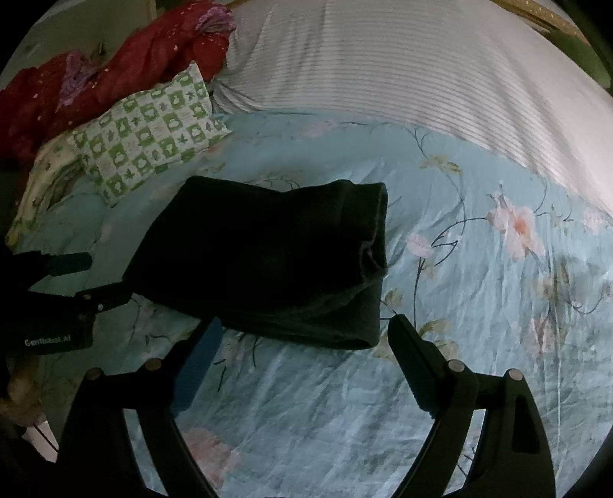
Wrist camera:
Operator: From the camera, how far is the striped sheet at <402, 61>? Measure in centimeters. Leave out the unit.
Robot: 25.8
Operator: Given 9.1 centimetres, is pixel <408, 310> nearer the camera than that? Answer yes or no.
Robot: No
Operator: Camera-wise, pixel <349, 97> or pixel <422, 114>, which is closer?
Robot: pixel <422, 114>
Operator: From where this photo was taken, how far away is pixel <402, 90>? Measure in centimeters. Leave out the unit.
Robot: 29.5
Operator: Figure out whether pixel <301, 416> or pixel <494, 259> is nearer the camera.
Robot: pixel <301, 416>
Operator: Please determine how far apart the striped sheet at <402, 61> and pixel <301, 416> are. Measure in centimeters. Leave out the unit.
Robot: 46.1
